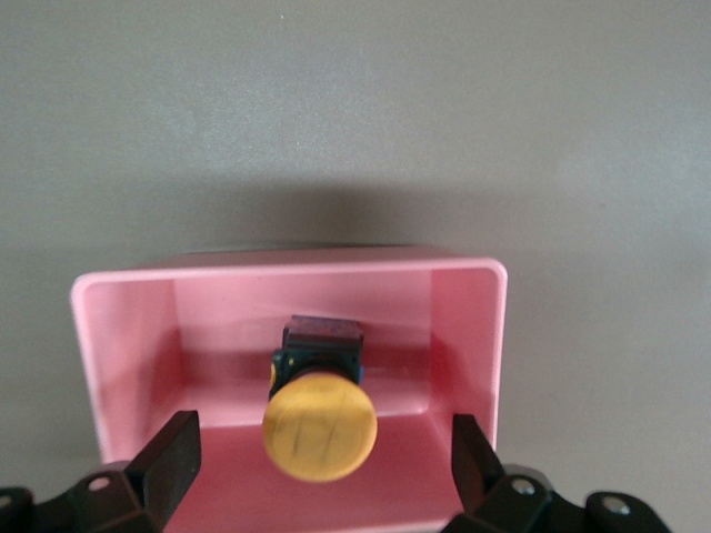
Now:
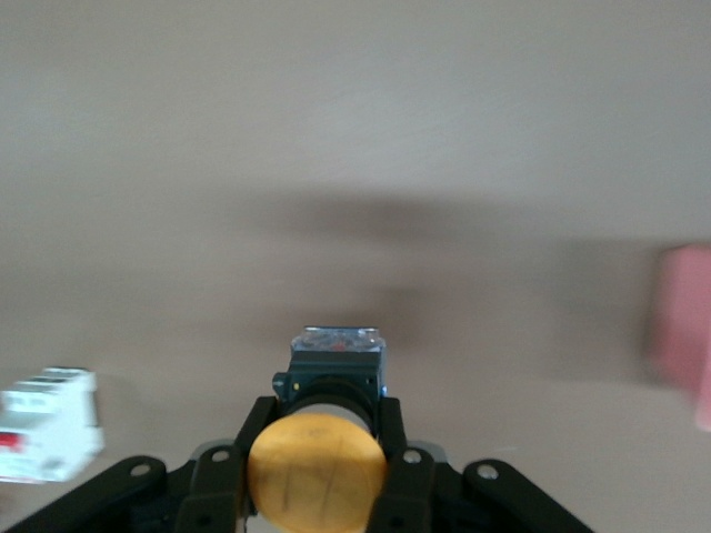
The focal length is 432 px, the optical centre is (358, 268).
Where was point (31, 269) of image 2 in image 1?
out of view
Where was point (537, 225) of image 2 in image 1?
out of view
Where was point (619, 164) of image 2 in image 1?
[40, 144]
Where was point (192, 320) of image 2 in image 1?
out of view
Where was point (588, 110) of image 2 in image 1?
out of view
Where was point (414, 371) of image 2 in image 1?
out of view
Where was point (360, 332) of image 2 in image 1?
moved
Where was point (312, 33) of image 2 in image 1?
out of view
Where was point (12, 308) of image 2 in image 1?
out of view
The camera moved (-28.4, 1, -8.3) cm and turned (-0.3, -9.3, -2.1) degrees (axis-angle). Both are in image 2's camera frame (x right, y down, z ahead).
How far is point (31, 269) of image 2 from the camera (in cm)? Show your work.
Same point in image 1: out of view, so can't triangulate
Depth by eye ≈ 33.6 cm
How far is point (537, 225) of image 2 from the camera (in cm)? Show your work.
Same point in image 1: out of view, so can't triangulate
Depth by eye ≈ 30.3 cm
